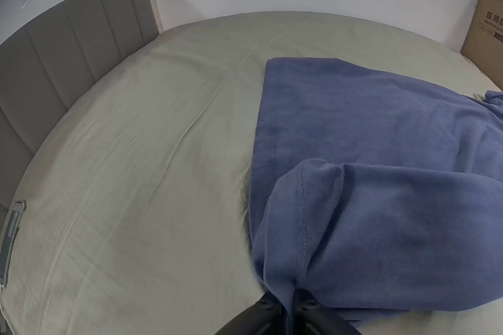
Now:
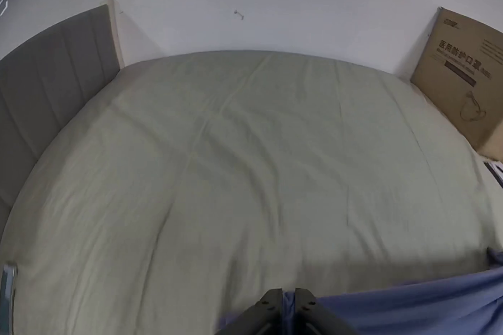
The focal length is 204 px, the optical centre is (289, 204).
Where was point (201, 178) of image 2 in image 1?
[245, 88]
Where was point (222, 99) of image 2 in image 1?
[268, 38]
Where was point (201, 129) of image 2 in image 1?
[246, 56]
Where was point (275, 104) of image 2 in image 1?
[326, 42]
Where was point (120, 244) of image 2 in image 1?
[133, 154]
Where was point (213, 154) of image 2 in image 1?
[260, 71]
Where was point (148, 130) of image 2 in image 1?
[187, 62]
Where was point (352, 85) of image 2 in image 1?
[405, 42]
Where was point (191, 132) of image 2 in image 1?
[234, 58]
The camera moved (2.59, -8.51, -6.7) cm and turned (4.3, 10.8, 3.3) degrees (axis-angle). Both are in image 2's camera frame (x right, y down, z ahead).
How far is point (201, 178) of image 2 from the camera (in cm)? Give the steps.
Match in image 1: (245, 88)
Lens distortion: too large to triangulate
Estimated depth ≈ 29.0 cm
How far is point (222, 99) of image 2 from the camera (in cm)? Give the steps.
Match in image 1: (268, 38)
Lens distortion: too large to triangulate
Estimated depth ≈ 43.0 cm
